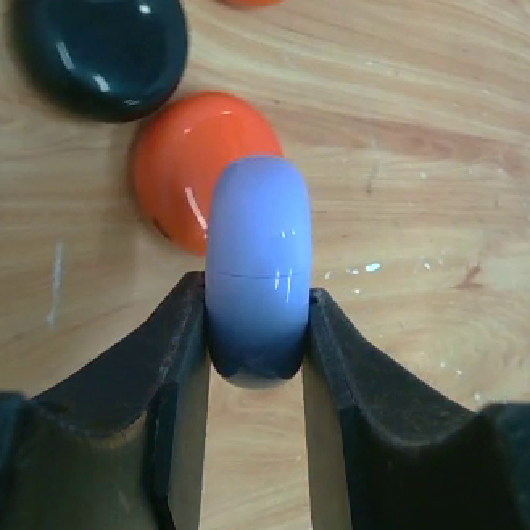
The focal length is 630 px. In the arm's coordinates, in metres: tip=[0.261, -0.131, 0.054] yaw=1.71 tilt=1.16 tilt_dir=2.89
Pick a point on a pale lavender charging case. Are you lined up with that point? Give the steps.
Pale lavender charging case: at (258, 227)
Where the gripper would land if it went straight down: (150, 295)
Offset right in the image ≈ -0.023 m, after correcting for the viewing angle (in raw pixels, the point is right of the landing spot)
Offset up in the image ≈ 0.012 m
Image right, in the arm's axes = (cos(yaw), sin(yaw)) = (cos(1.71), sin(1.71)) = (-0.139, 0.990)
Image up, in the arm's axes = (-sin(yaw), cos(yaw)) = (-0.990, -0.139)
Move = offset right × image right + offset up × image up = -0.023 × (-0.139, 0.990) + 0.012 × (-0.990, -0.139) = (-0.009, -0.024) m
New position = tip + move = (0.261, -0.131) + (-0.009, -0.024) = (0.252, -0.155) m
Length of the move = √((-0.009)² + (-0.024)²) = 0.026 m
Lined up (within 0.02 m)? 0.026 ≥ 0.02, so no
